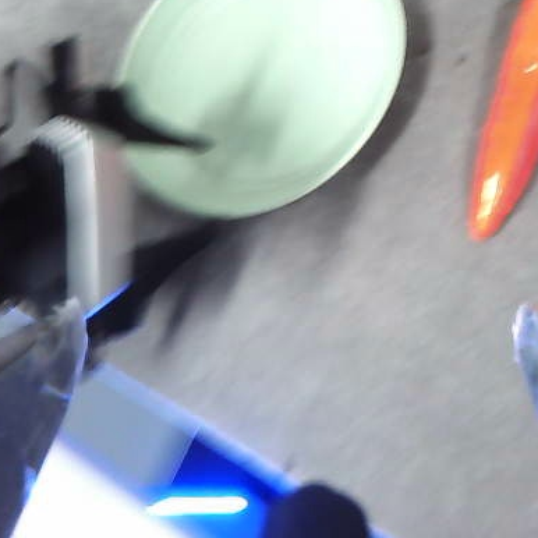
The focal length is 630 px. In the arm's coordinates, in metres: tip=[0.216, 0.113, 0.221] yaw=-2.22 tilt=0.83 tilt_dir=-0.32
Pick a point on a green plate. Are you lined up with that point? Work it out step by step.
Green plate: at (268, 53)
Going straight down, the gripper lands at: (437, 408)
Error right in the picture ≈ -0.096 m
Error up in the picture ≈ 0.229 m
Picture right, in the arm's axes = (cos(yaw), sin(yaw)) = (cos(-2.22), sin(-2.22)) = (-0.605, -0.797)
Picture up, in the arm's axes = (-sin(yaw), cos(yaw)) = (0.797, -0.605)
Move = error right * picture right + error up * picture up = -0.096 * (-0.605, -0.797) + 0.229 * (0.797, -0.605) = (0.241, -0.062) m
New position = tip + move = (0.216, 0.113) + (0.241, -0.062) = (0.457, 0.051) m
Distance to move = sqrt(0.241^2 + (-0.062)^2) = 0.249 m
Lined up (within 0.02 m)? 0.249 >= 0.02, so no
